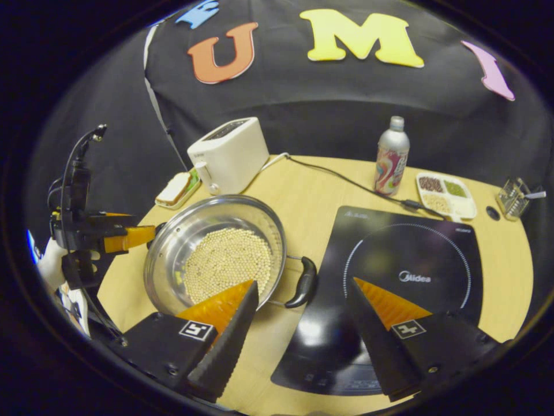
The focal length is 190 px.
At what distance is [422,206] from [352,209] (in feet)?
0.550

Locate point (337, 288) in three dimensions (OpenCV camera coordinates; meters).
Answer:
(0.077, 0.120, 0.214)

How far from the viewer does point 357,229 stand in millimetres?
279

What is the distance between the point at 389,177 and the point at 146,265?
0.527 m

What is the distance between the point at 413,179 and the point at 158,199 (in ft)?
2.445

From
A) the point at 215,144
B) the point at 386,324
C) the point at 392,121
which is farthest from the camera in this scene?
the point at 215,144

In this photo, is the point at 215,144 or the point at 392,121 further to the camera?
the point at 215,144

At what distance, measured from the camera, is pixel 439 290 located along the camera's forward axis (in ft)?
0.497

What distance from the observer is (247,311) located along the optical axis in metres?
0.104

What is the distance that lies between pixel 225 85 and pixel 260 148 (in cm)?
35.4

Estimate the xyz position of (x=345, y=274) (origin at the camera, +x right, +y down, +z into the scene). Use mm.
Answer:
(91, 103, 227)

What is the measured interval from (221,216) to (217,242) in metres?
0.058

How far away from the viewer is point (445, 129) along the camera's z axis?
0.333 metres

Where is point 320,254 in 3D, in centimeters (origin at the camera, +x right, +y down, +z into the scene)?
(7.5, 9.2, 30.9)

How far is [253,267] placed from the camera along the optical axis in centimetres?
28.5

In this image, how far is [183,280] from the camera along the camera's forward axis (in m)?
0.290

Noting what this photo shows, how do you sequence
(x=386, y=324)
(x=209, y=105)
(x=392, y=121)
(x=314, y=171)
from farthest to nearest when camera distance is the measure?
(x=209, y=105), (x=314, y=171), (x=392, y=121), (x=386, y=324)

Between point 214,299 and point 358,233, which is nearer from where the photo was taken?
point 214,299

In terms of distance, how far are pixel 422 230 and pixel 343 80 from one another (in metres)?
0.492

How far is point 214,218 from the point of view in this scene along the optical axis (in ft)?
1.179

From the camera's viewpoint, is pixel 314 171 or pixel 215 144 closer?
pixel 215 144

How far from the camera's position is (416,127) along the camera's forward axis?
0.390 meters

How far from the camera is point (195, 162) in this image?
0.403 meters
